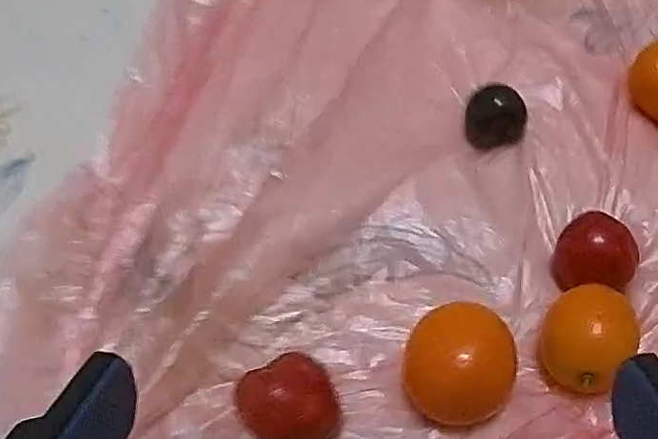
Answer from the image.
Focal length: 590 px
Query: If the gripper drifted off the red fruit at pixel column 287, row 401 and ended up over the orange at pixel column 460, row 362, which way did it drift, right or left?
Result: right
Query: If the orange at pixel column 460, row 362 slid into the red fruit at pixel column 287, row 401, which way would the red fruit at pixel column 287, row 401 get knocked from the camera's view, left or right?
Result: left
